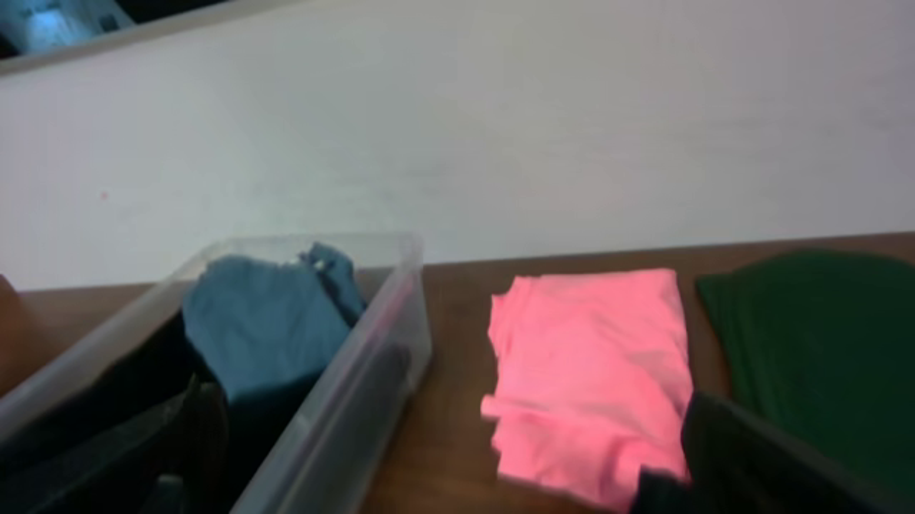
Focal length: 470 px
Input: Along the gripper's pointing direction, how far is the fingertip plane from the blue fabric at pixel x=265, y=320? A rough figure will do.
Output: 25 cm
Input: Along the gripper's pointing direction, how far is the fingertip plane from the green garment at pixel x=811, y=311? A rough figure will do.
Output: 25 cm
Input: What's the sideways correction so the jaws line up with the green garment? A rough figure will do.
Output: right by 29 cm
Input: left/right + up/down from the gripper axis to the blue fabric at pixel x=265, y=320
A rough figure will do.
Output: left by 16 cm, down by 14 cm
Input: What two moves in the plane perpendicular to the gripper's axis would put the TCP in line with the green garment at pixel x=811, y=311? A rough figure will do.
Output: right by 29 cm, down by 13 cm
